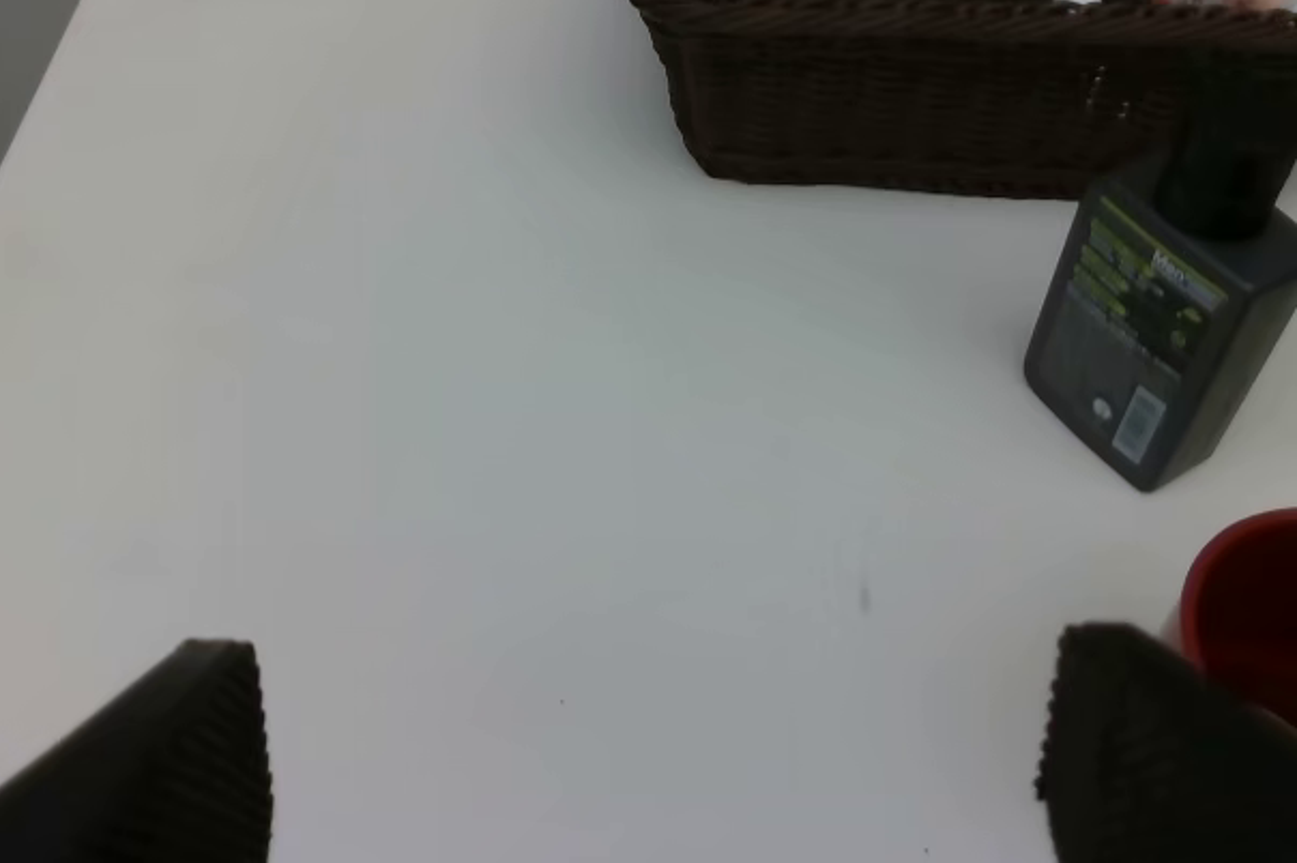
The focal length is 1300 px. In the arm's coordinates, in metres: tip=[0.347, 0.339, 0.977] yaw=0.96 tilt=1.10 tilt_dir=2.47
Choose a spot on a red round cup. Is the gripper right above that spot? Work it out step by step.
Red round cup: pixel (1237, 610)
Spot straight below the gripper: below the image
Gap right in the image ≈ 0.194 m
Gap up in the image ≈ 0.125 m
Image right, in the arm's axes = (cos(yaw), sin(yaw)) = (cos(0.96), sin(0.96)) = (0.574, 0.819)
Image up, in the arm's axes = (-sin(yaw), cos(yaw)) = (-0.819, 0.574)
Move = gap right × image right + gap up × image up = 0.194 × (0.574, 0.819) + 0.125 × (-0.819, 0.574) = (0.009, 0.231) m
Goal = tip + move = (0.347, 0.339) + (0.009, 0.231) = (0.356, 0.570) m
Length of the move = √(0.009² + 0.231²) = 0.231 m
Lined up (within 0.02 m)? 0.231 ≥ 0.02, so no
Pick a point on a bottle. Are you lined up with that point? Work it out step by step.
Bottle: pixel (1171, 303)
Spot straight below the gripper: below the image
Gap right in the image ≈ 0.184 m
Gap up in the image ≈ 0.209 m
Image right, in the arm's axes = (cos(yaw), sin(yaw)) = (cos(0.96), sin(0.96)) = (0.574, 0.819)
Image up, in the arm's axes = (-sin(yaw), cos(yaw)) = (-0.819, 0.574)
Move = gap right × image right + gap up × image up = 0.184 × (0.574, 0.819) + 0.209 × (-0.819, 0.574) = (-0.066, 0.271) m
Goal = tip + move = (0.347, 0.339) + (-0.066, 0.271) = (0.281, 0.610) m
Length of the move = √((-0.066)² + 0.271²) = 0.279 m
Lined up (within 0.02 m)? 0.279 ≥ 0.02, so no
